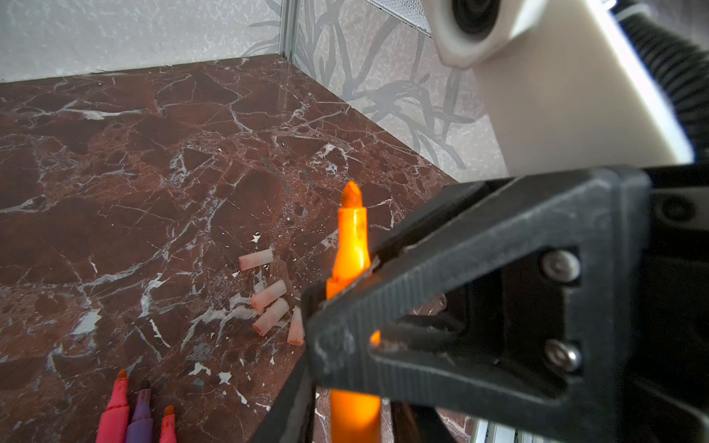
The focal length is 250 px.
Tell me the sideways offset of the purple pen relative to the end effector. left 0.154 m
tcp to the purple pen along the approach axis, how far roughly 0.038 m
